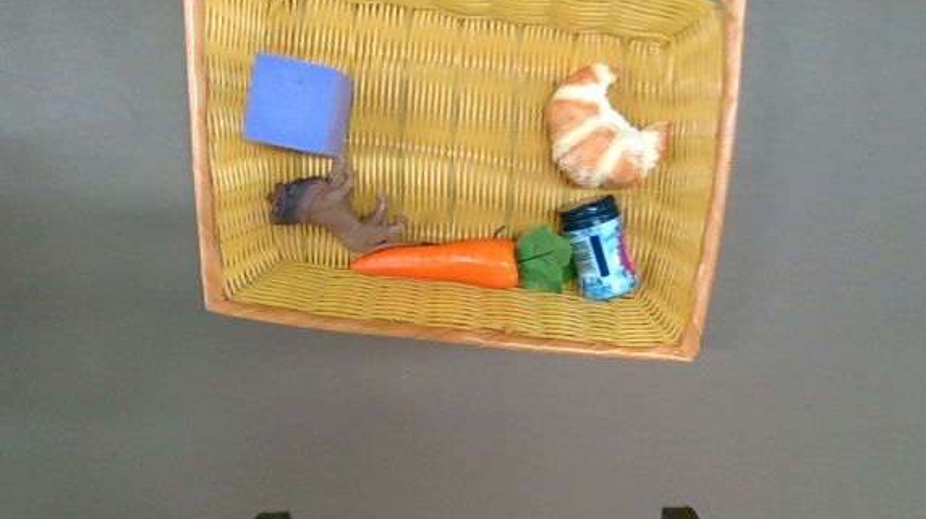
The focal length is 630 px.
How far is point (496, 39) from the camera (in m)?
0.494
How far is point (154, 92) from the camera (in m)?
0.504
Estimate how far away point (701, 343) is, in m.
0.561
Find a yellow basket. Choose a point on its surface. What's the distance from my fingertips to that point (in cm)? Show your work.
Where the fingertips would meet: pixel (480, 518), depth ≈ 16.4 cm
Yellow basket: pixel (455, 36), depth ≈ 49.3 cm
Forward = object depth - fingertip depth = 49.3 - 16.4 = 32.9 cm
Right of the fingertips ≈ -4.2 cm
Down from the fingertips ≈ -26.1 cm
Distance = sqrt(forward^2 + right^2 + down^2) = sqrt(32.9^2 + (-4.2)^2 + (-26.1)^2) = 42.2 cm
